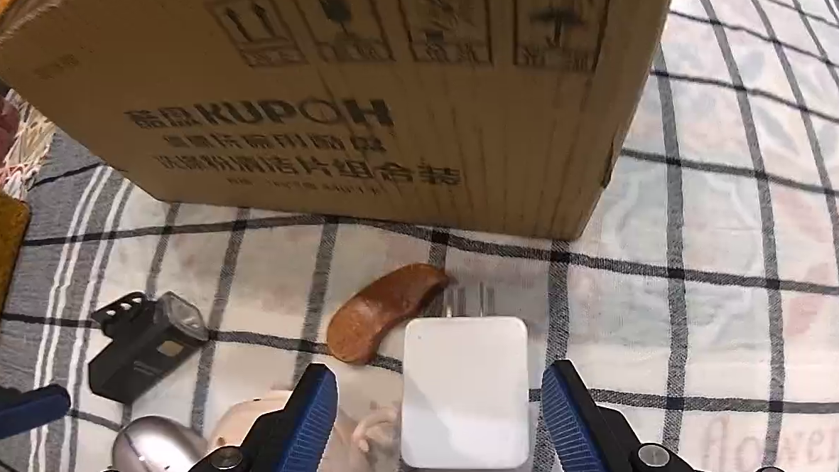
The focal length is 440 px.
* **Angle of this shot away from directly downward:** 25 deg
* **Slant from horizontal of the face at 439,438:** 2 deg
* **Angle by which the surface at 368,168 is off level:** 88 deg
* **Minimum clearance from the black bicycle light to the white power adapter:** 9.9 centimetres
